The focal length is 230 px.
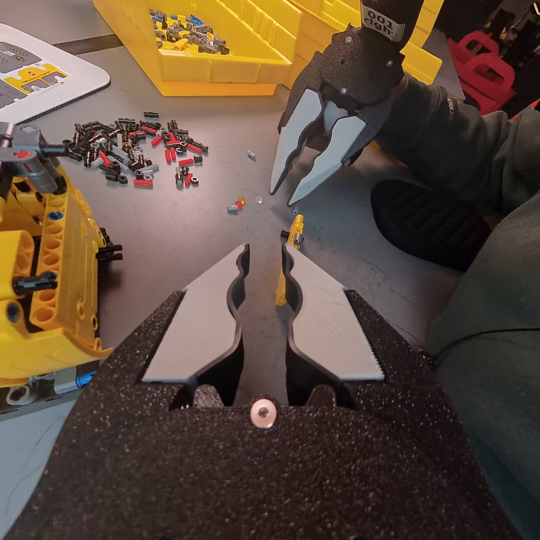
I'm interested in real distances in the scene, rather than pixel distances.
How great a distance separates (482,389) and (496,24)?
568.5cm

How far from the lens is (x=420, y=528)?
0.123 ft

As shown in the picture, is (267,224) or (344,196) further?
(344,196)

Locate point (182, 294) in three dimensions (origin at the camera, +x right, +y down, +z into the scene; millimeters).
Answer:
(-36, 10, 94)

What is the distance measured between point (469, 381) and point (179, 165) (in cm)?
32.7

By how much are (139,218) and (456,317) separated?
0.966ft

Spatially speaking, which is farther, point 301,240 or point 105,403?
point 301,240

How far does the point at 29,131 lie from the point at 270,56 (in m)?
0.404

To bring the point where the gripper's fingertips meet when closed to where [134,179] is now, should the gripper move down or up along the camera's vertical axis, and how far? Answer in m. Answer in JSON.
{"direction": "up", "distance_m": 0.073}

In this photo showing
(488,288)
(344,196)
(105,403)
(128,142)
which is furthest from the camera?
(344,196)

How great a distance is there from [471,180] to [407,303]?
0.234 meters

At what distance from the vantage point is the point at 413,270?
10.19 inches

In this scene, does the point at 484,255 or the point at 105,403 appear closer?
the point at 105,403

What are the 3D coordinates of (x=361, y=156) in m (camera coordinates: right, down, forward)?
(0.148, -0.182, 0.365)

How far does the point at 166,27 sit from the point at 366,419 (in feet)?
1.981

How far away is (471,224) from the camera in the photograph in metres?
0.306

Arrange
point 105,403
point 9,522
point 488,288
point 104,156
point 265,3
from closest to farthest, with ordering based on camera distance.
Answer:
point 105,403, point 9,522, point 488,288, point 104,156, point 265,3

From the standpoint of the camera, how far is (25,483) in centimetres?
10.7

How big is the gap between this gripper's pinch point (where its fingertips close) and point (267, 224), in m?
0.088

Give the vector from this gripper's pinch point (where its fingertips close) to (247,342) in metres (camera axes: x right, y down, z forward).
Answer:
(-0.017, 0.068, 0.016)

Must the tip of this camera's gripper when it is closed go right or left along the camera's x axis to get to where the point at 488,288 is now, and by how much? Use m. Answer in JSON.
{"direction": "right", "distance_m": 0.182}

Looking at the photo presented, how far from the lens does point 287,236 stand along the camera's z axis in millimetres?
228

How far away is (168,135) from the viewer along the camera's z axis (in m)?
0.258

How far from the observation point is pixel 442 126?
29.7 centimetres

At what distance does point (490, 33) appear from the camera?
10.834ft

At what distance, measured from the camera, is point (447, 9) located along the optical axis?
1545 mm

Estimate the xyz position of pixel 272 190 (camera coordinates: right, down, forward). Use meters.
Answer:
(0.003, -0.085, 0.240)
